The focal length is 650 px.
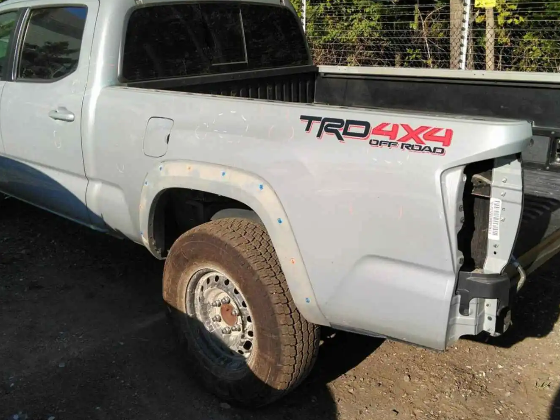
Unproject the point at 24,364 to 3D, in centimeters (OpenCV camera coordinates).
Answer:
(-147, 89, 372)

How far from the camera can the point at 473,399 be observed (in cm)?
346

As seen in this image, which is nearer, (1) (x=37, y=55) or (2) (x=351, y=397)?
(2) (x=351, y=397)

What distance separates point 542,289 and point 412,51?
648cm

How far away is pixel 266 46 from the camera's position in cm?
473

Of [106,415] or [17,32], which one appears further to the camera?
[17,32]

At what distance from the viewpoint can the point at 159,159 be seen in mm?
3329

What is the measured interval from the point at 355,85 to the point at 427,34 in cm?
579

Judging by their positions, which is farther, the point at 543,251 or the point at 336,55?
the point at 336,55

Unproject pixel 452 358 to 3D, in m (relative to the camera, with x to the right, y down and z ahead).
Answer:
(1.00, 0.87, 3.82)

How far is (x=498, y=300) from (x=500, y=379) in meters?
1.33

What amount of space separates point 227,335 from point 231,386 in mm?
255

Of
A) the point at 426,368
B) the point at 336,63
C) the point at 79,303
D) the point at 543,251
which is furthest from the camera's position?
the point at 336,63

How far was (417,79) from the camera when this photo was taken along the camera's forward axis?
4.74 meters

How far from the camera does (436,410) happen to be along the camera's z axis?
336 cm

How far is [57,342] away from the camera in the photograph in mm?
3957

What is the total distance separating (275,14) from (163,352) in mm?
2604

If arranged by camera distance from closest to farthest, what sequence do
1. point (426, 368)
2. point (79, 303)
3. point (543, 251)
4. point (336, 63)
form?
1. point (543, 251)
2. point (426, 368)
3. point (79, 303)
4. point (336, 63)

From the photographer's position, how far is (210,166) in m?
3.10

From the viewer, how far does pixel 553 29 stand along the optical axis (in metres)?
9.08

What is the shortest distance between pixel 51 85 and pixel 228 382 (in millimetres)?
2175

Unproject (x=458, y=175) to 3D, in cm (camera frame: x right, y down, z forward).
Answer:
(65, -13, 235)

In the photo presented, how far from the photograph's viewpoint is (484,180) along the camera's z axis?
98.0 inches
